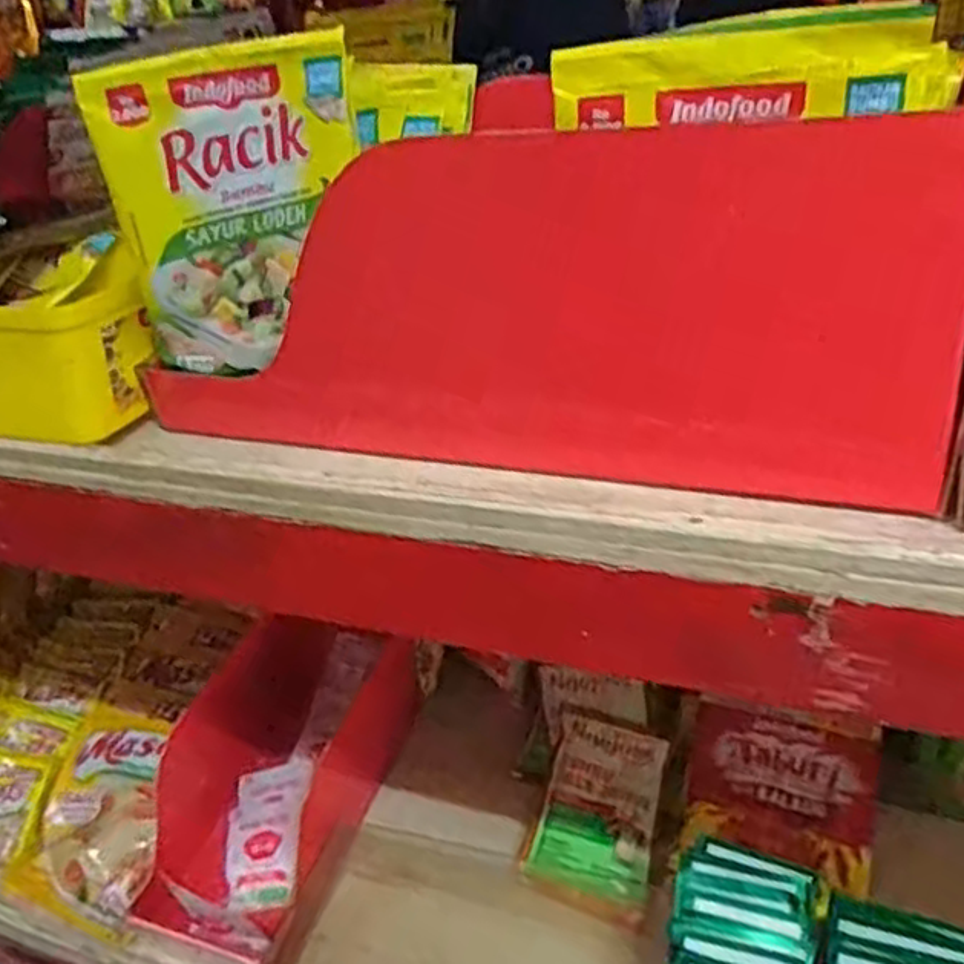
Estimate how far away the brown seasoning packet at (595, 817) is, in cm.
65.7
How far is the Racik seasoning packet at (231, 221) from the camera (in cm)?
36.1
